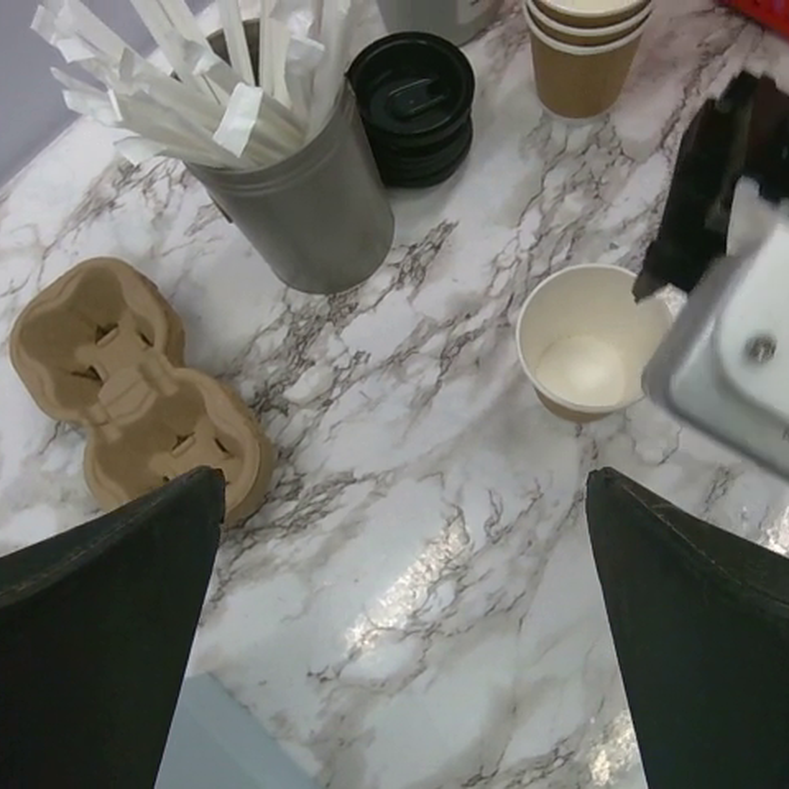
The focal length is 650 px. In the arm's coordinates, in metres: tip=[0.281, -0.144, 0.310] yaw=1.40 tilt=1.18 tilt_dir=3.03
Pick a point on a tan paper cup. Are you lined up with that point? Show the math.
Tan paper cup: pixel (581, 81)
Where the gripper would land, going straight down: (480, 562)
Gap right in the picture ≈ 0.082 m
Gap up in the picture ≈ 0.319 m
Picture right, in the arm's axes = (cos(yaw), sin(yaw)) = (cos(1.40), sin(1.40)) = (0.170, 0.985)
Picture up, in the arm's axes = (-sin(yaw), cos(yaw)) = (-0.985, 0.170)
Move = gap right * picture right + gap up * picture up = 0.082 * (0.170, 0.985) + 0.319 * (-0.985, 0.170) = (-0.300, 0.135) m
Goal = tip + move = (0.281, -0.144) + (-0.300, 0.135) = (-0.019, -0.009) m
Distance to move = sqrt((-0.300)^2 + 0.135^2) = 0.329 m
Lined up (within 0.02 m)? 0.329 >= 0.02, so no
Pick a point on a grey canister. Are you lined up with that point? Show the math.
Grey canister: pixel (314, 212)
Where the gripper would land, going straight down: (480, 562)
Gap right in the picture ≈ -0.090 m
Gap up in the picture ≈ 0.203 m
Picture right, in the arm's axes = (cos(yaw), sin(yaw)) = (cos(1.40), sin(1.40)) = (0.170, 0.985)
Picture up, in the arm's axes = (-sin(yaw), cos(yaw)) = (-0.985, 0.170)
Move = gap right * picture right + gap up * picture up = -0.090 * (0.170, 0.985) + 0.203 * (-0.985, 0.170) = (-0.215, -0.054) m
Goal = tip + move = (0.281, -0.144) + (-0.215, -0.054) = (0.066, -0.198) m
Distance to move = sqrt((-0.215)^2 + (-0.054)^2) = 0.222 m
Lined up (within 0.02 m)? 0.222 >= 0.02, so no
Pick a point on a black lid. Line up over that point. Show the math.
Black lid: pixel (413, 81)
Where the gripper would land, going straight down: (480, 562)
Gap right in the picture ≈ -0.036 m
Gap up in the picture ≈ 0.333 m
Picture right, in the arm's axes = (cos(yaw), sin(yaw)) = (cos(1.40), sin(1.40)) = (0.170, 0.985)
Picture up, in the arm's axes = (-sin(yaw), cos(yaw)) = (-0.985, 0.170)
Move = gap right * picture right + gap up * picture up = -0.036 * (0.170, 0.985) + 0.333 * (-0.985, 0.170) = (-0.334, 0.021) m
Goal = tip + move = (0.281, -0.144) + (-0.334, 0.021) = (-0.053, -0.123) m
Distance to move = sqrt((-0.334)^2 + 0.021^2) = 0.335 m
Lined up to begin with (within 0.02 m)? 0.335 >= 0.02, so no
